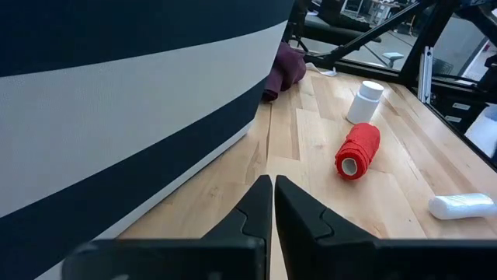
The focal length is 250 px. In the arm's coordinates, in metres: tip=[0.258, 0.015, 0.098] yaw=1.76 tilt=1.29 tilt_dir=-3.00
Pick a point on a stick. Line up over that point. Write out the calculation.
Stick: at (463, 205)
Where the gripper would land: below the picture
Offset right in the picture ≈ 0.255 m
Offset up in the picture ≈ 0.112 m
Picture right, in the arm's axes = (cos(yaw), sin(yaw)) = (cos(1.76), sin(1.76)) = (-0.188, 0.982)
Picture up, in the arm's axes = (-sin(yaw), cos(yaw)) = (-0.982, -0.188)
Move = offset right * picture right + offset up * picture up = 0.255 * (-0.188, 0.982) + 0.112 * (-0.982, -0.188) = (-0.158, 0.229) m
New position = tip + move = (0.258, 0.015) + (-0.158, 0.229) = (0.100, 0.244) m
Distance to move = sqrt((-0.158)^2 + 0.229^2) = 0.278 m
Lined up before the move (within 0.02 m)? 0.278 >= 0.02, so no
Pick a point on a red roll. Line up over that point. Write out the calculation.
Red roll: at (357, 150)
Where the gripper would land: below the picture
Offset right in the picture ≈ 0.135 m
Offset up in the picture ≈ 0.164 m
Picture right, in the arm's axes = (cos(yaw), sin(yaw)) = (cos(1.76), sin(1.76)) = (-0.188, 0.982)
Picture up, in the arm's axes = (-sin(yaw), cos(yaw)) = (-0.982, -0.188)
Move = offset right * picture right + offset up * picture up = 0.135 * (-0.188, 0.982) + 0.164 * (-0.982, -0.188) = (-0.186, 0.102) m
New position = tip + move = (0.258, 0.015) + (-0.186, 0.102) = (0.072, 0.117) m
Distance to move = sqrt((-0.186)^2 + 0.102^2) = 0.212 m
Lined up before the move (within 0.02 m)? 0.212 >= 0.02, so no
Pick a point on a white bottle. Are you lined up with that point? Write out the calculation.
White bottle: at (365, 101)
Where the gripper would land: below the picture
Offset right in the picture ≈ 0.204 m
Offset up in the picture ≈ 0.315 m
Picture right, in the arm's axes = (cos(yaw), sin(yaw)) = (cos(1.76), sin(1.76)) = (-0.188, 0.982)
Picture up, in the arm's axes = (-sin(yaw), cos(yaw)) = (-0.982, -0.188)
Move = offset right * picture right + offset up * picture up = 0.204 * (-0.188, 0.982) + 0.315 * (-0.982, -0.188) = (-0.348, 0.141) m
New position = tip + move = (0.258, 0.015) + (-0.348, 0.141) = (-0.090, 0.156) m
Distance to move = sqrt((-0.348)^2 + 0.141^2) = 0.375 m
Lined up (within 0.02 m)? 0.375 >= 0.02, so no
